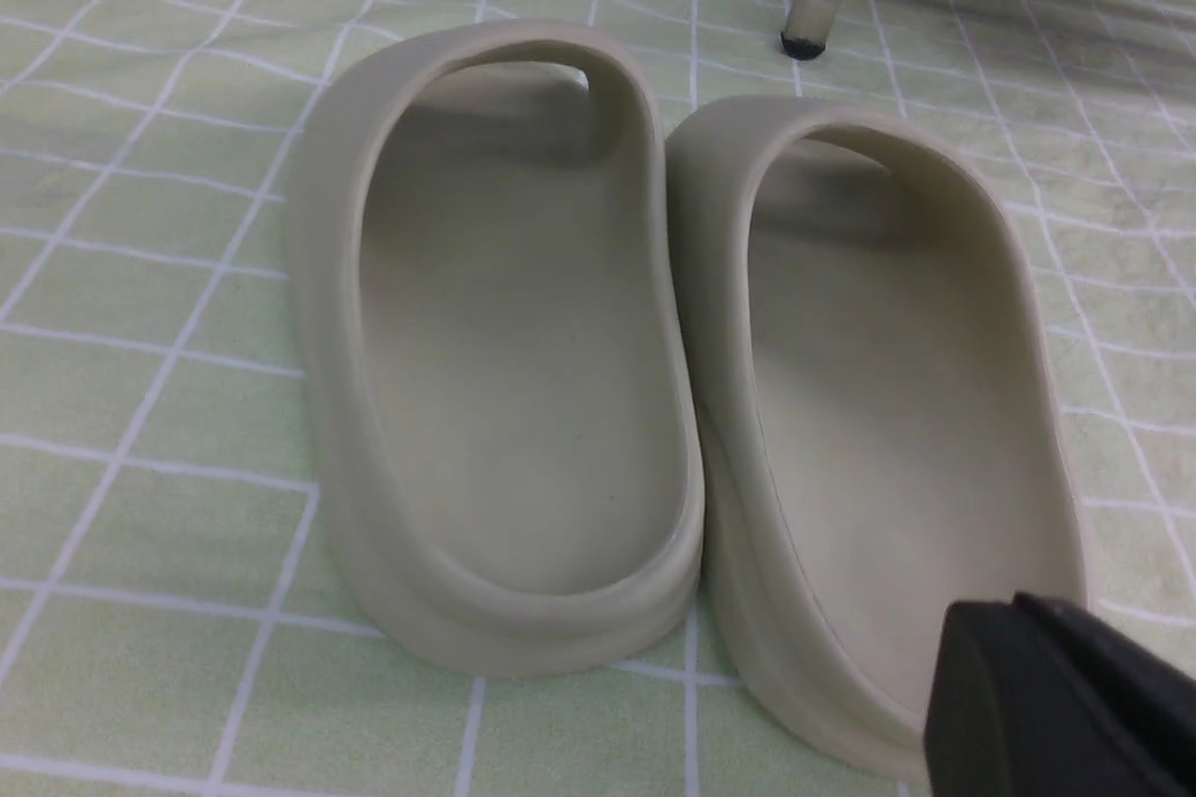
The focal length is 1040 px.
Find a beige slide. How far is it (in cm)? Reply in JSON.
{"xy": [476, 227], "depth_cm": 31.8}
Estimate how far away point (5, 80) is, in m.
0.364
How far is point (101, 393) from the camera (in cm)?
27.2
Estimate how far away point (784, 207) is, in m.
0.325
